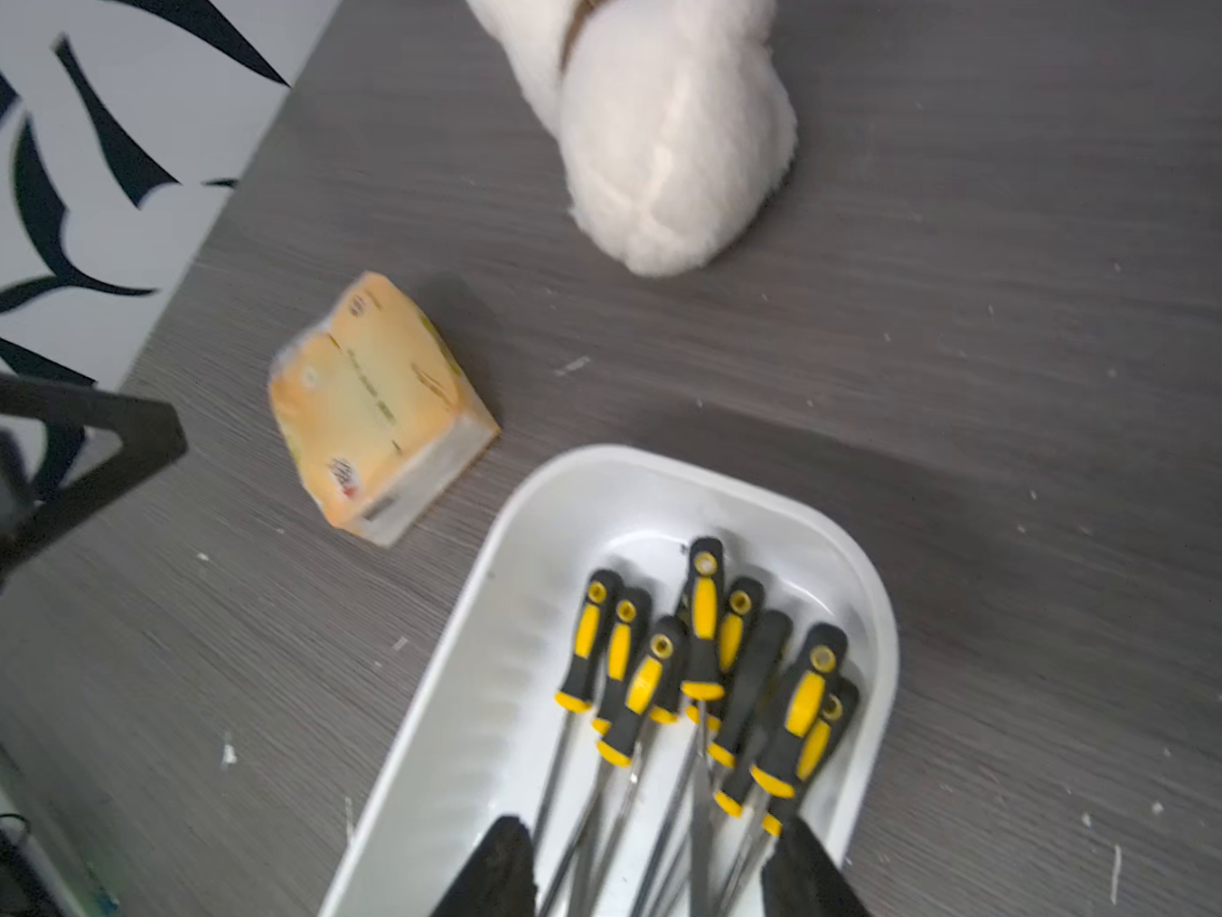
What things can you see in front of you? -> I can see a white tray of black and yellow handled tools, a yellow and orange tissue pack, and part of a white plush object on a dark wood-grain surface.
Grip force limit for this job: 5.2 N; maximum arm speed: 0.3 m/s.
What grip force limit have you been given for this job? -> The grip force limit is 5.2 N.
For a two-finger grasp, how wide is the yellow tissue pack @ (x=378, y=410)? No need to be exact. -> 11 cm
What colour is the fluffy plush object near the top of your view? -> White
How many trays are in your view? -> One tray
